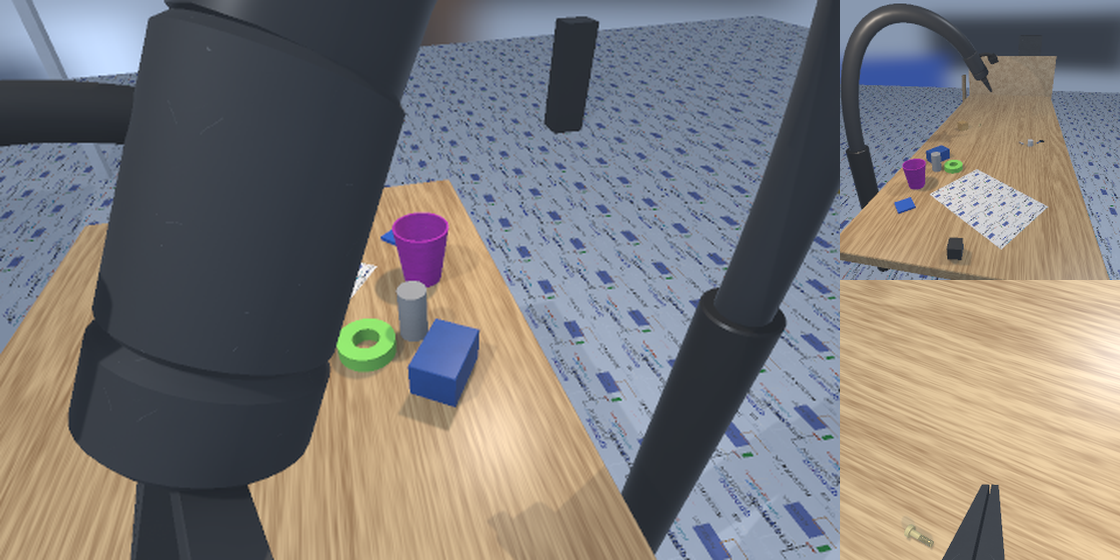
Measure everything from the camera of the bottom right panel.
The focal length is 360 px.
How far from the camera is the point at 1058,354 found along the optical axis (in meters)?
0.37

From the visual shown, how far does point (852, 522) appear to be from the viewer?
39.8 centimetres

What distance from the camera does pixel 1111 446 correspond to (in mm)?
332

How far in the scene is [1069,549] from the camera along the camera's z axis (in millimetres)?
326

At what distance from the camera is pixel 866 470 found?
0.41 meters

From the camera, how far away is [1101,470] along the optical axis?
1.084 feet

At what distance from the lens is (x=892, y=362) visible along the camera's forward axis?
42.8 cm
